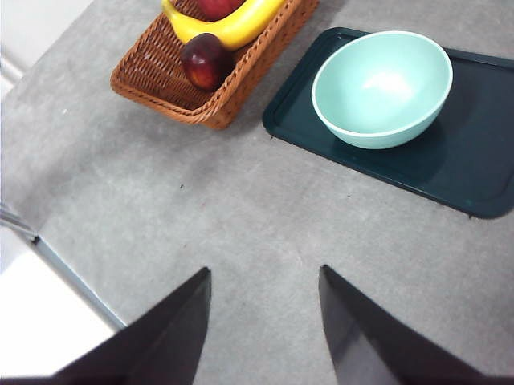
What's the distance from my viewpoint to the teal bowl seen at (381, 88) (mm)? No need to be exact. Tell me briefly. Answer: Depth: 381 millimeters.
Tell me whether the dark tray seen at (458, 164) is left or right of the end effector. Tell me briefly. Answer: Looks like right.
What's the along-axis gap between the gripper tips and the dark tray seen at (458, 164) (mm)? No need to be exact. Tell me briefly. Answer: The dark tray seen at (458, 164): 207 millimeters.
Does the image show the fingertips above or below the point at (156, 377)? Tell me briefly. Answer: The fingertips appear above the point at (156, 377) in the image.
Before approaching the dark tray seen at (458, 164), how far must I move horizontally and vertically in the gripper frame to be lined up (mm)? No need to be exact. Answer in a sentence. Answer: It's 173 millimeters right and 23 millimeters down.
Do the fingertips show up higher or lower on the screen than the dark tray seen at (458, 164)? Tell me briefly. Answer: The fingertips are lower in the photo.
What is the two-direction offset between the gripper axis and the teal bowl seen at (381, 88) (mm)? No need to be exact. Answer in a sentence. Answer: Shift 123 millimeters right and 35 millimeters up.
